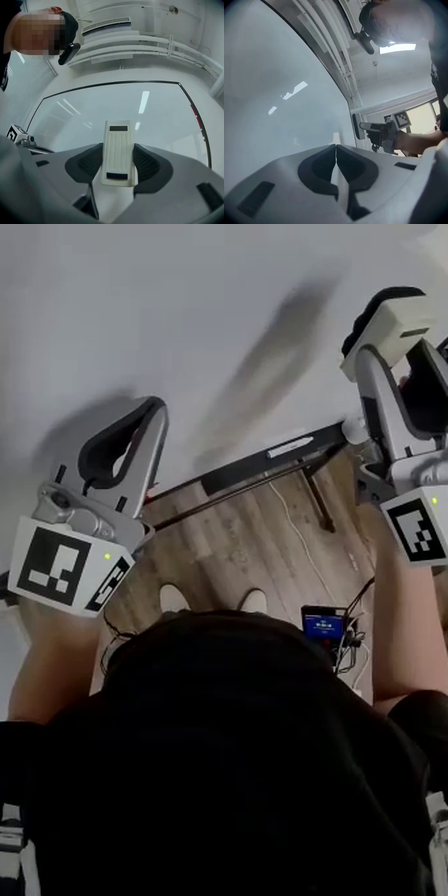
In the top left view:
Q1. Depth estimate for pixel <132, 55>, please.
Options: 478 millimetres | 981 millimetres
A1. 981 millimetres

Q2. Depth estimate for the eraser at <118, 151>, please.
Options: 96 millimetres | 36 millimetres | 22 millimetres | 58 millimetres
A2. 96 millimetres

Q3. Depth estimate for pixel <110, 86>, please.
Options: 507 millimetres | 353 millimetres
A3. 353 millimetres

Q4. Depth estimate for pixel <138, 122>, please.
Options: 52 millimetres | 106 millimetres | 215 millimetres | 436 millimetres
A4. 215 millimetres

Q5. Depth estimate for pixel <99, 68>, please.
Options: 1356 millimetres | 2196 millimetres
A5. 1356 millimetres

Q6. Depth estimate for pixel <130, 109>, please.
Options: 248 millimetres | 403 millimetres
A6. 248 millimetres

